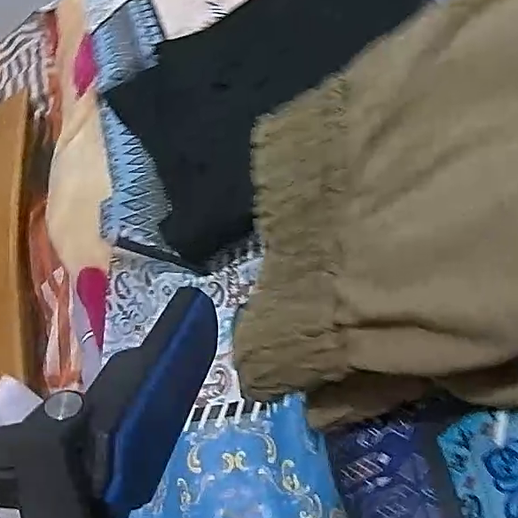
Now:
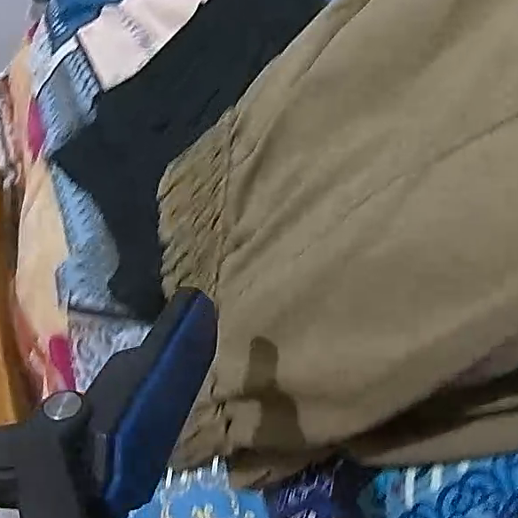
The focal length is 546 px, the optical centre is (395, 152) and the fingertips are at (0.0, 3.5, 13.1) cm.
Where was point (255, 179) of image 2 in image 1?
[381, 140]
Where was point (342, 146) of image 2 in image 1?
[468, 125]
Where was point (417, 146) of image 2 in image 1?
out of view
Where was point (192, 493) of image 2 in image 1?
[225, 438]
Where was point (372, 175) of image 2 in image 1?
[496, 154]
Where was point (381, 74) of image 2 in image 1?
[507, 70]
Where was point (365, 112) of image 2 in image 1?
[489, 99]
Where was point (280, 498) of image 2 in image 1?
[347, 441]
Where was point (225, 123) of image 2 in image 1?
[330, 88]
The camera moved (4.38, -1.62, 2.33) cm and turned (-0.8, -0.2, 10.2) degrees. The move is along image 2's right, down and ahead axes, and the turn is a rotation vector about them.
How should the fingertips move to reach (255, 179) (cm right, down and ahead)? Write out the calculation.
Same point in image 1: (381, 140)
Lens distortion: small
Corrected for the turn = (381, 140) rotated by (0.8, 0.2, -10.2) degrees = (380, 135)
Parallax in x = 380 - 255 = 125 px
Pixels from centre = 380 - 395 = -15 px
Depth = (focal length · move right - pixels from centre · move ahead) / parallax = (546 · 4.38 - (-15) · 2.33) / 125 = (2391.48 - (-34.95)) / 125 = 2426.43 / 125 = 19.4 cm
Right of the camera = (x - centre x) · depth / focal length = (255 - 395) · 19.4 / 546 = -5.0 cm
Down from the camera = (y - centre y) · depth / focal length = (179 - 152) · 19.4 / 546 = 1.0 cm
Offset = (right, down, depth) - fingertips = (-5.0, 1.0, 19.4) - (0.0, 3.5, 13.1) = (-5.0, -2.5, 6.3) cm
Between the fingers? no
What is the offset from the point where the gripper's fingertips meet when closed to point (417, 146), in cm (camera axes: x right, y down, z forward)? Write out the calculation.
Same point in image 1: out of view, so can't triangulate
Depth by eye ≈ 14.2 cm
Right of the camera = (x - centre x) · depth / focal length = (417 - 395) · 14.2 / 546 = 0.6 cm
Down from the camera = (y - centre y) · depth / focal length = (146 - 152) · 14.2 / 546 = -0.2 cm
Offset = (right, down, depth) - fingertips = (0.6, -0.2, 14.2) - (0.0, 3.5, 13.1) = (0.6, -3.7, 1.1) cm
Between the fingers? no
